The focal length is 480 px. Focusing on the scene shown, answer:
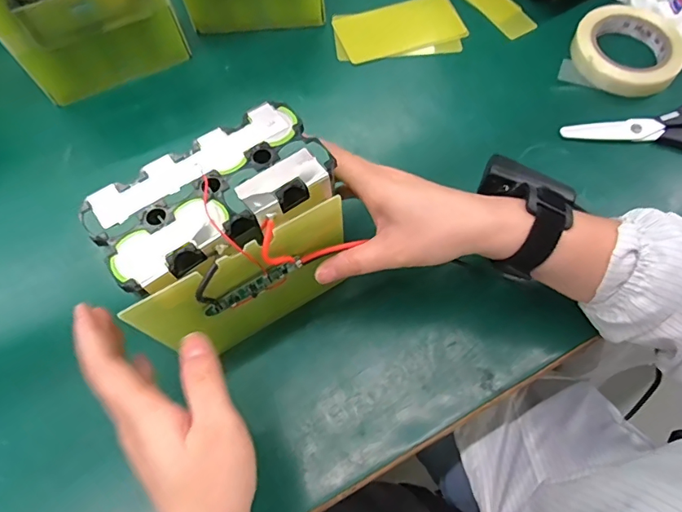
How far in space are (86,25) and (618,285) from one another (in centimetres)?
48.1

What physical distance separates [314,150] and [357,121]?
0.21m

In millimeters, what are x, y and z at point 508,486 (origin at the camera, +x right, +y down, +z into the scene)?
(158, 218, 434)

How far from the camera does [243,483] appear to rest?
26.5cm

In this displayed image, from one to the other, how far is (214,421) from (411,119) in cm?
34.0

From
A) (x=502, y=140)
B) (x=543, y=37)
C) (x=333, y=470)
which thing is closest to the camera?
(x=333, y=470)

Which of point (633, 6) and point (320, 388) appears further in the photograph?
point (633, 6)

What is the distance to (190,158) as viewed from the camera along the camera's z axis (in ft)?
0.97

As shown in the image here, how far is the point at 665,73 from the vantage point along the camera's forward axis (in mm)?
457

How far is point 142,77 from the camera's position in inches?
20.18

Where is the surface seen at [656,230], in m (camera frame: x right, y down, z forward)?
(0.216, -0.018, 0.306)

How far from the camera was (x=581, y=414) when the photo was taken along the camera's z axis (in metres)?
0.45

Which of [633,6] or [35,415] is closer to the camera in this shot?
[35,415]

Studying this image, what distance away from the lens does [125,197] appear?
11.25 inches

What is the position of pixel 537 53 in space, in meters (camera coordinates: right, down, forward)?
(0.216, -0.222, 0.503)

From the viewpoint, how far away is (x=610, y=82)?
0.47 metres

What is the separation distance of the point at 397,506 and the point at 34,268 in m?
0.54

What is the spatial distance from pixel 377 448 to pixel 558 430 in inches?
8.30

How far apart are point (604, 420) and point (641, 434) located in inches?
2.52

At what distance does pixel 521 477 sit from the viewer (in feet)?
1.41

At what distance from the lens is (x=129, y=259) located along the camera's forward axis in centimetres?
26.9

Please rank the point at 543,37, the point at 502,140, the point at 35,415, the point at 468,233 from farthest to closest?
1. the point at 543,37
2. the point at 502,140
3. the point at 35,415
4. the point at 468,233
